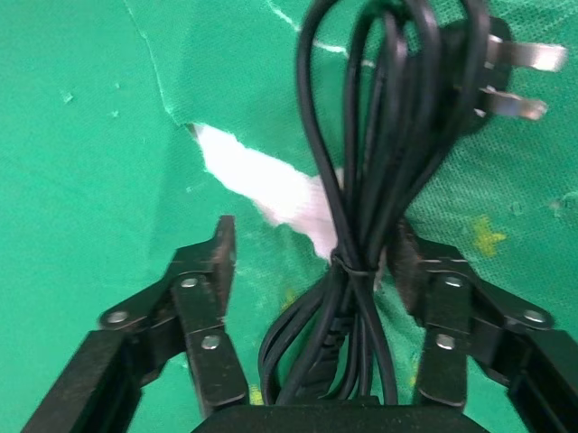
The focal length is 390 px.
### Give the depth of point (x=163, y=36) relative to the camera. Answer in centimeters.
18.0

### Which is the far one, point (x=25, y=63) or point (x=11, y=391)?
point (x=11, y=391)

### How far from point (x=163, y=36) is point (x=11, y=391)? Answer in centimeters.
30.9

